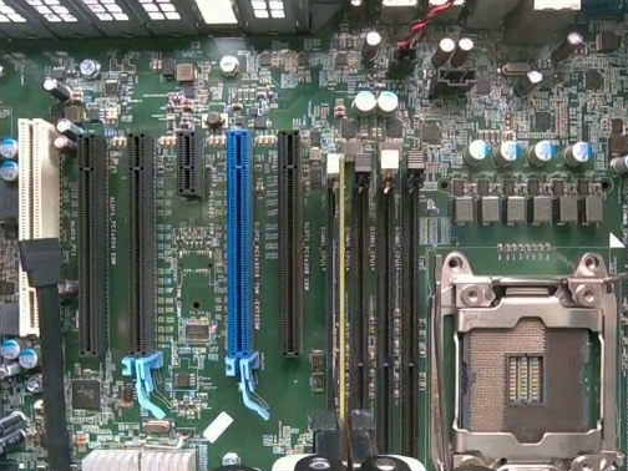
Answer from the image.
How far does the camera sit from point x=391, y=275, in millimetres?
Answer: Close to 200 millimetres.
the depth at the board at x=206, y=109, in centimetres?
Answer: Looks like 20.8 centimetres.
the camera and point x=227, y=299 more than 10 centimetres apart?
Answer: Yes
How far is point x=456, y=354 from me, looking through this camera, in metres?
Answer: That's 0.196 metres.
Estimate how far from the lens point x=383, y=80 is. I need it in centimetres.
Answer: 20.6 centimetres.
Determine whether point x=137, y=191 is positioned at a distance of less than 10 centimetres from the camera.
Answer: No
